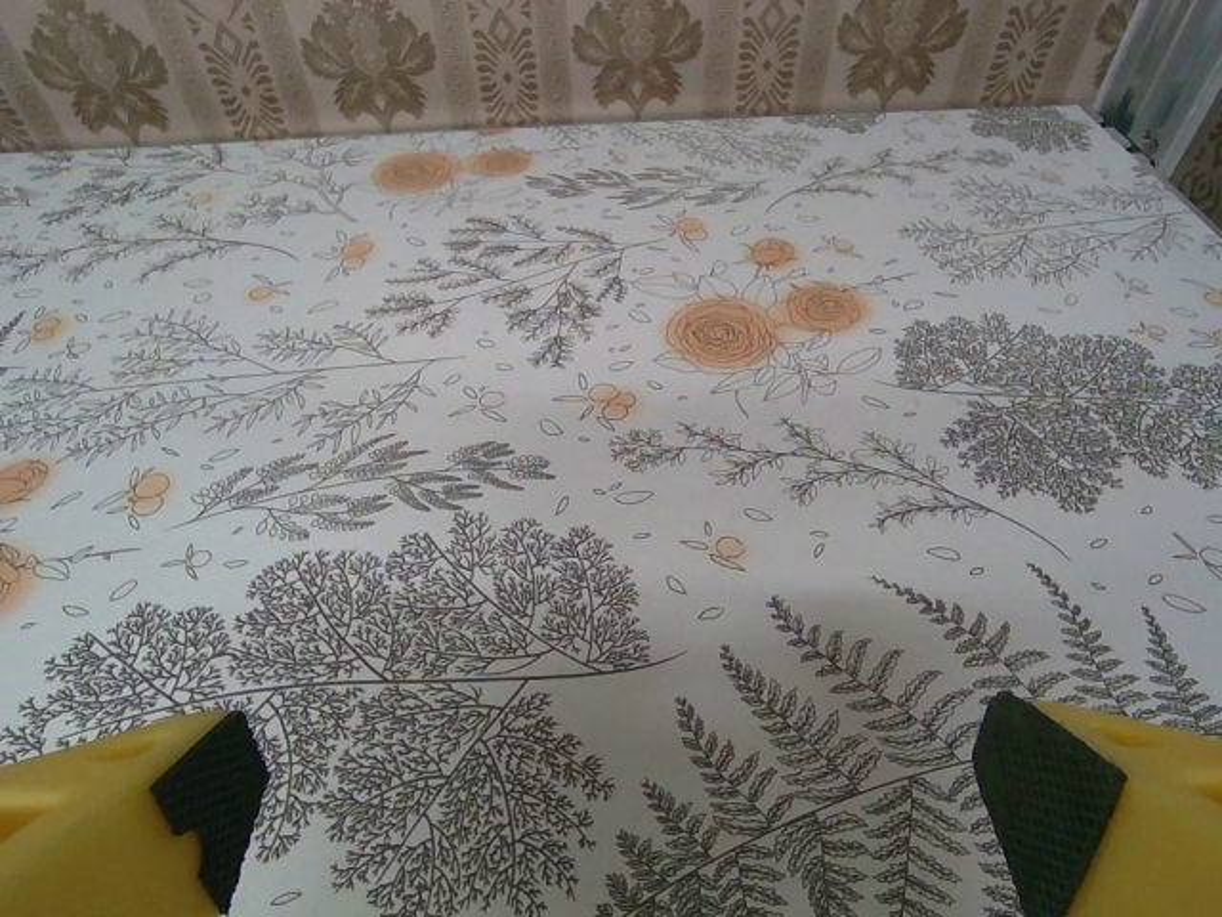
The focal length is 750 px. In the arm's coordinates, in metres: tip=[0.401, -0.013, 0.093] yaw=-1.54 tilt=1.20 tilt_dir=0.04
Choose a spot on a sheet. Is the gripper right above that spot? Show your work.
Sheet: at (613, 495)
Going straight down, the gripper lands at: (634, 899)
Error right in the image ≈ -0.003 m
Error up in the image ≈ 0.106 m
Image right, in the arm's axes = (cos(yaw), sin(yaw)) = (cos(-1.54), sin(-1.54)) = (0.031, -1.000)
Image up, in the arm's axes = (-sin(yaw), cos(yaw)) = (1.000, 0.031)
Move = error right * image right + error up * image up = -0.003 * (0.031, -1.000) + 0.106 * (1.000, 0.031) = (0.106, 0.006) m
New position = tip + move = (0.401, -0.013) + (0.106, 0.006) = (0.507, -0.007) m
Length of the move = sqrt(0.106^2 + 0.006^2) = 0.106 m
Lined up (within 0.02 m)? 0.106 >= 0.02, so no
